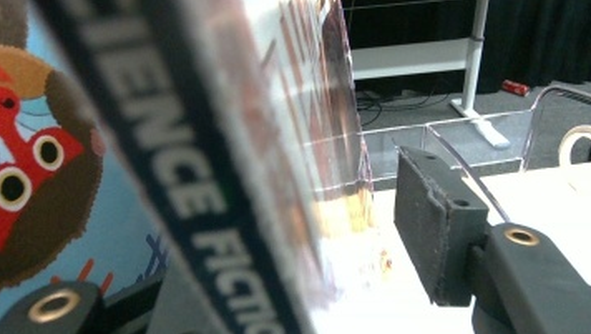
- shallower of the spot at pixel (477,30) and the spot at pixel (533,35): the spot at pixel (477,30)
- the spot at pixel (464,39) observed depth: 1.73 m
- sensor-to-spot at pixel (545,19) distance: 1.82 m
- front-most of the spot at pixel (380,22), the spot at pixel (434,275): the spot at pixel (434,275)
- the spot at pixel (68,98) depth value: 0.08 m
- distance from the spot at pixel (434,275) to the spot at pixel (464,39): 1.96 m
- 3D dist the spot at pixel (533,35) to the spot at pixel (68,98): 2.33 m
